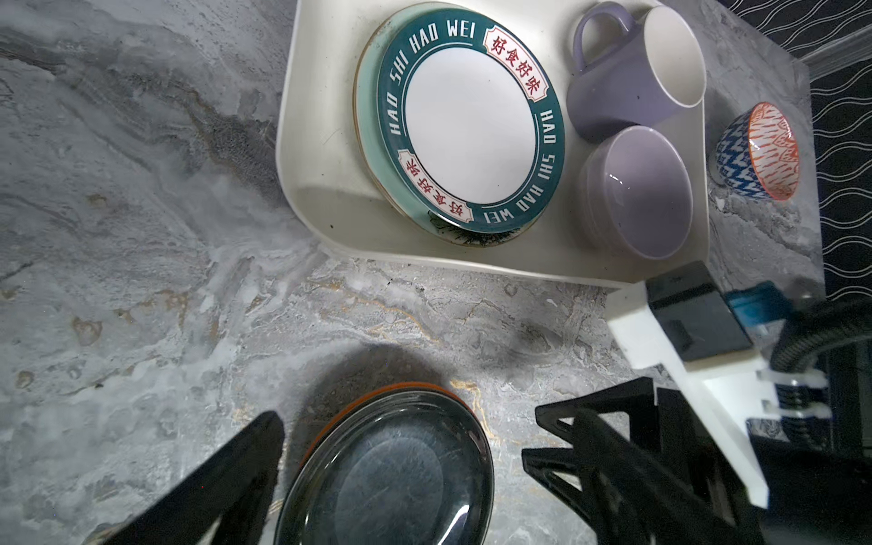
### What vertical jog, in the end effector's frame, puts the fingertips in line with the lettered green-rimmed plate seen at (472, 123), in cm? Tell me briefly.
Move the gripper 6.5 centimeters up.

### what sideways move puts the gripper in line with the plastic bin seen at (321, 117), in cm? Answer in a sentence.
To line the gripper up with the plastic bin seen at (321, 117), it needs to move 8.1 centimeters to the left.

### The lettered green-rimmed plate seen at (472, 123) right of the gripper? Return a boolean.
true

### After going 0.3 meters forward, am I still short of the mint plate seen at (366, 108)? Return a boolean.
false

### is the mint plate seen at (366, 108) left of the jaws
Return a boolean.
true

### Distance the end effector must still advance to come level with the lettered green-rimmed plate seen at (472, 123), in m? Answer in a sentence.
In the pointing direction, the distance still to close between the jaws and the lettered green-rimmed plate seen at (472, 123) is 0.235 meters.

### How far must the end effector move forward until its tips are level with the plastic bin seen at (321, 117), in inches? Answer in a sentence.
The forward offset of the plastic bin seen at (321, 117) from the gripper's fingertips along the approach axis is 7.8 inches.

